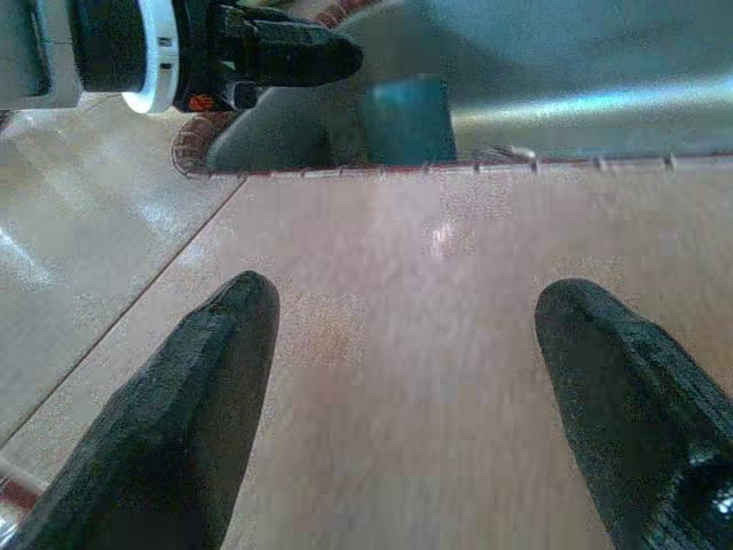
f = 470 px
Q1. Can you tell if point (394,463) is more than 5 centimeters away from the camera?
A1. Yes

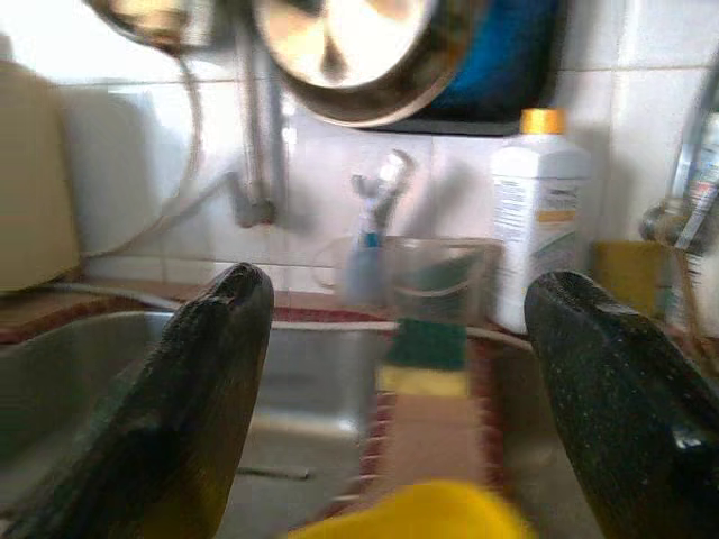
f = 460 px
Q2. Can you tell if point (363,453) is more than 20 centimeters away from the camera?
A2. Yes

